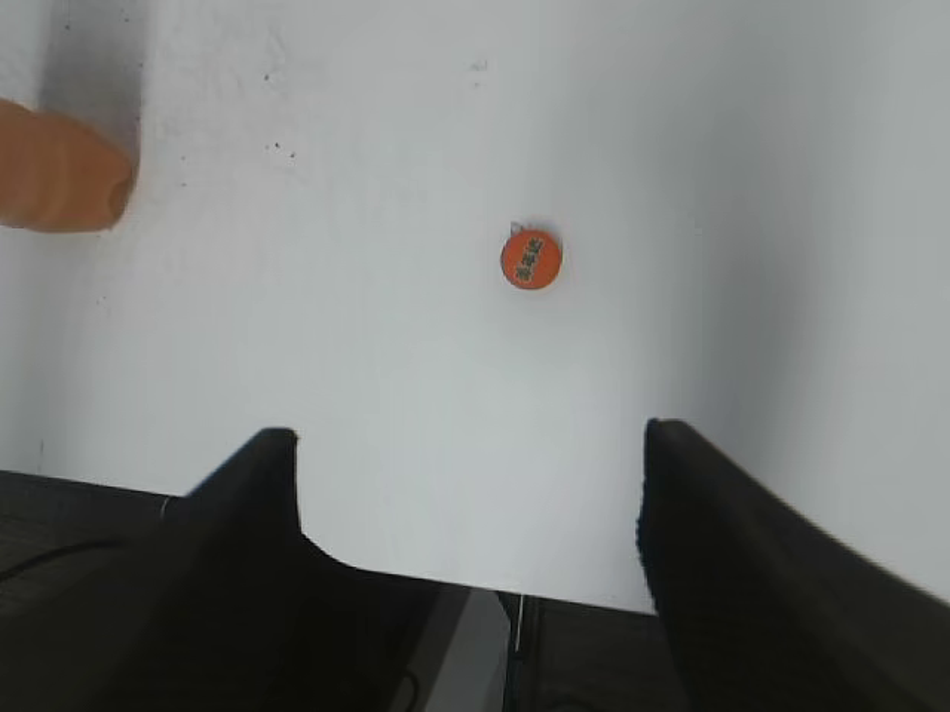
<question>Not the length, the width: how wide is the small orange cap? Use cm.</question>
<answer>Approximately 2.9cm.</answer>
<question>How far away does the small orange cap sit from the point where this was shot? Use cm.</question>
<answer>Approximately 35.1cm.</answer>
